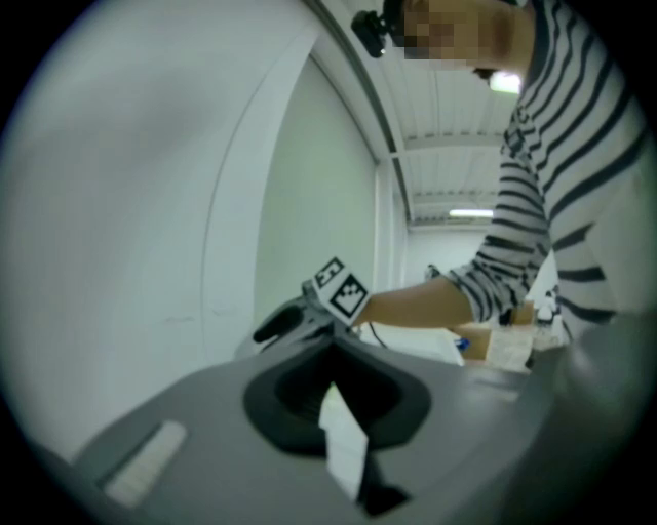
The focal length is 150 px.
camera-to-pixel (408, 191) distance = 2.5 m
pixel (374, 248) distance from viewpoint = 1.7 m
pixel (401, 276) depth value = 2.8 m
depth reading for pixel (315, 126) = 0.7 m
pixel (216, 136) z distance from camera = 0.2 m
